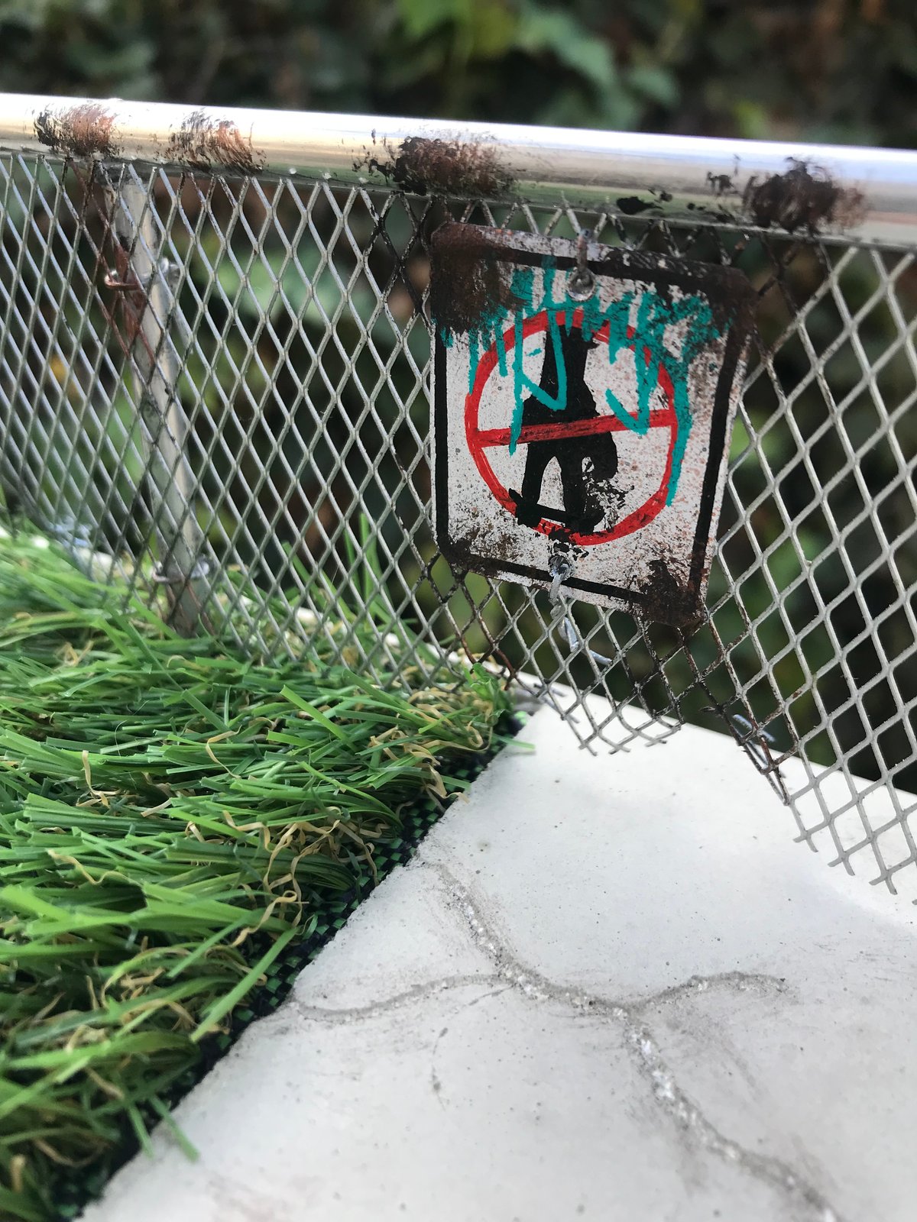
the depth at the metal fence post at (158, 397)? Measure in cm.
Roughly 19.8 cm.

